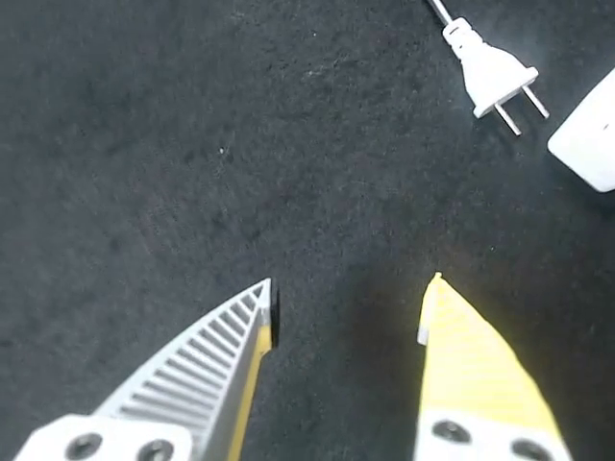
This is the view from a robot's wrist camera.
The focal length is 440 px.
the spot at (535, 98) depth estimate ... 17 centimetres
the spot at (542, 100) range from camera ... 18 centimetres
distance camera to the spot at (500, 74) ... 17 centimetres
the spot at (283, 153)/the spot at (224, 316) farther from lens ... the spot at (283, 153)
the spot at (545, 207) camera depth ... 17 centimetres
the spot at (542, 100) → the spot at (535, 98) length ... 1 centimetre
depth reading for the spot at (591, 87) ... 18 centimetres
